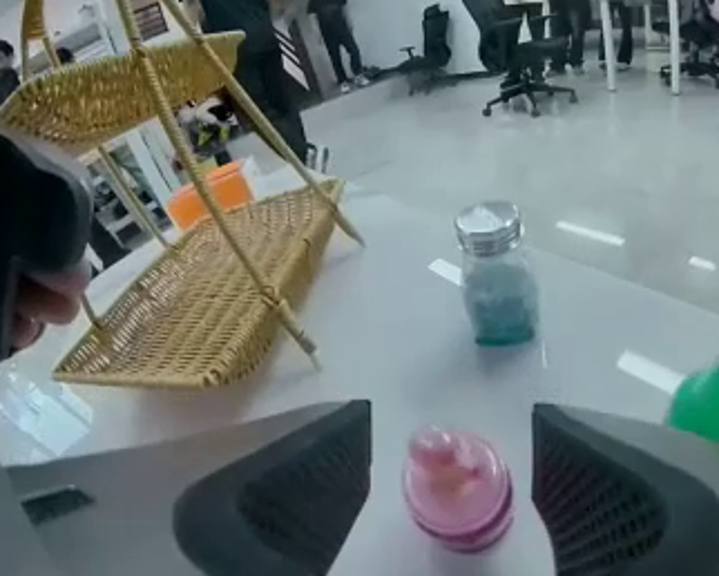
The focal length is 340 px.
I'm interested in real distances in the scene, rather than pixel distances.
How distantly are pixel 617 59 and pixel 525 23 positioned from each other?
3.384 ft

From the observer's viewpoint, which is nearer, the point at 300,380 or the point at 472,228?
the point at 472,228

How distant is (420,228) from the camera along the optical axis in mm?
331

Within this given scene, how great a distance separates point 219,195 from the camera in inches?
22.41

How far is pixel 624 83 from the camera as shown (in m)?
1.856

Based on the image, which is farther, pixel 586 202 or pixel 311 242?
pixel 586 202

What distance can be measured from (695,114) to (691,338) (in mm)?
2120

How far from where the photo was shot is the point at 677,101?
4.281 feet

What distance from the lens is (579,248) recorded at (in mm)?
813

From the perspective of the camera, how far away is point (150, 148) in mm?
2848

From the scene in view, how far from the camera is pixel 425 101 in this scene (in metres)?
3.299

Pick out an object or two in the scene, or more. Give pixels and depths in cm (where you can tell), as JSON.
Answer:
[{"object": "small pink bottle", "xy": [458, 485]}, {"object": "silver-capped jar", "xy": [496, 273], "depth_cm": 15.4}, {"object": "wicker basket", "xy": [213, 273], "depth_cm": 36.9}]

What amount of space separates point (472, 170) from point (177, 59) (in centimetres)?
149.2

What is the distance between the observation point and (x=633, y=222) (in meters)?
0.786

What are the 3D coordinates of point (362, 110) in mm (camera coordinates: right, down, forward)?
(-34, -2283, 4065)

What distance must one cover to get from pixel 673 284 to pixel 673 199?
0.436 metres

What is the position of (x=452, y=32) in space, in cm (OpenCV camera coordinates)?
(105.9, -335.7, 357.7)

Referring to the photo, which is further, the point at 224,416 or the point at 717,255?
the point at 717,255
